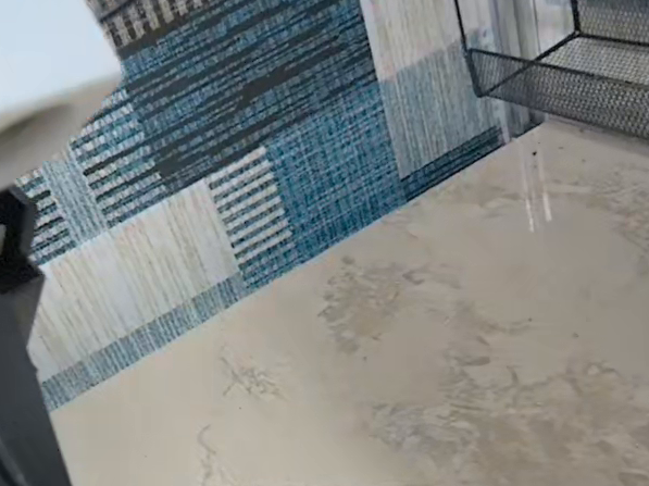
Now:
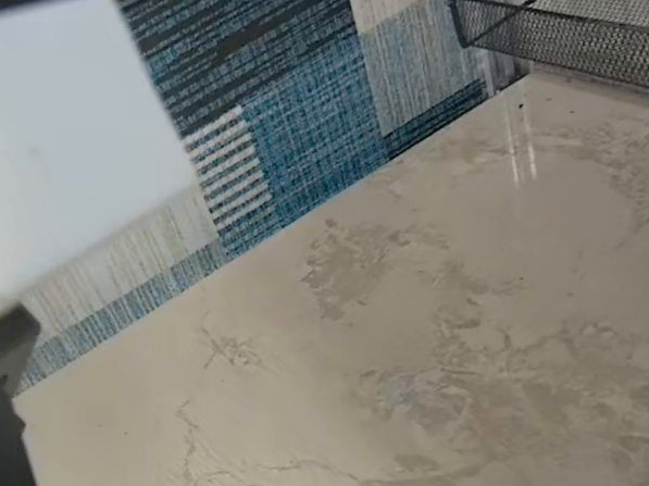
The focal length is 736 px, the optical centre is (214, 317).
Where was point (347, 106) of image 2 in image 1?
[366, 148]
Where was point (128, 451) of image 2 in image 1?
[148, 473]
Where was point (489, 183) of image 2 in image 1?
[502, 227]
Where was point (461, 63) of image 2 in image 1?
[477, 111]
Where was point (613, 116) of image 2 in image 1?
[623, 166]
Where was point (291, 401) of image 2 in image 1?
[305, 430]
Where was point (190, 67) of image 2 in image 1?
[217, 109]
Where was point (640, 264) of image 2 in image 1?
[644, 309]
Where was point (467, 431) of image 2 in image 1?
[474, 463]
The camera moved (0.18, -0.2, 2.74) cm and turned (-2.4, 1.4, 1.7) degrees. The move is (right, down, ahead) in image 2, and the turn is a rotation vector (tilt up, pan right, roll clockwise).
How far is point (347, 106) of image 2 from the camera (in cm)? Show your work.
In image 1: (366, 148)
Lens distortion: small, but non-square pixels can throw off triangulation
Depth by eye ≈ 77.1 cm
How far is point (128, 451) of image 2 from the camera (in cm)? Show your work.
In image 1: (148, 473)
Lens distortion: small, but non-square pixels can throw off triangulation
Depth by eye ≈ 56.6 cm
